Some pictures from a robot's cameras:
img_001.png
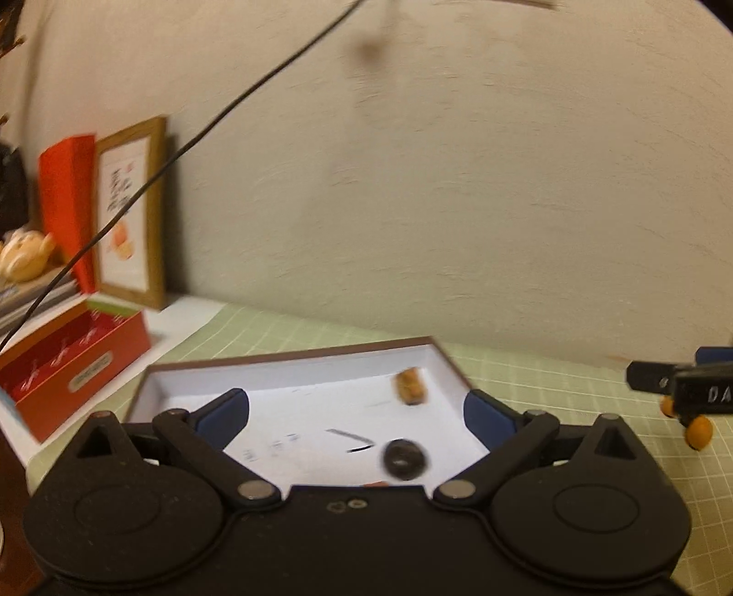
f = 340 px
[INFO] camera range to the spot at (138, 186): 489 mm
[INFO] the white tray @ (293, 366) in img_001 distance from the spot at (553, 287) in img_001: 351 mm
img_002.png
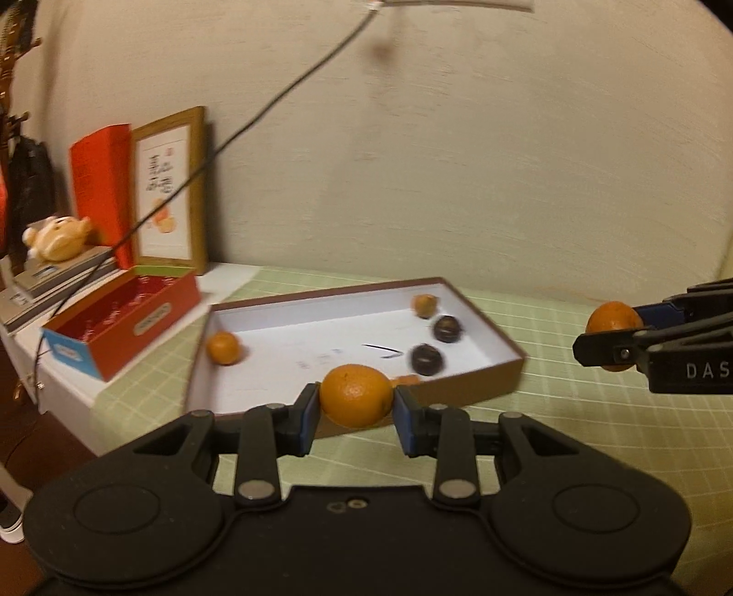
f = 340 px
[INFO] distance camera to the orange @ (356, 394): 140 mm
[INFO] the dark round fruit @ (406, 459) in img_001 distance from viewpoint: 262 mm
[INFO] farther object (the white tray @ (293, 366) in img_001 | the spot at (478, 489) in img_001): The white tray @ (293, 366) in img_001
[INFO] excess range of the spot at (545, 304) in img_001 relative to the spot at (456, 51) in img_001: 99 mm
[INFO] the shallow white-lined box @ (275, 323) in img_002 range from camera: 456 mm
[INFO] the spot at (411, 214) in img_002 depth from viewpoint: 554 mm
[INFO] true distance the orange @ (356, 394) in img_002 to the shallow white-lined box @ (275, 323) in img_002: 337 mm
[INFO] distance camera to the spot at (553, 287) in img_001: 410 mm
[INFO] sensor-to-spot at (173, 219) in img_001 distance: 562 mm
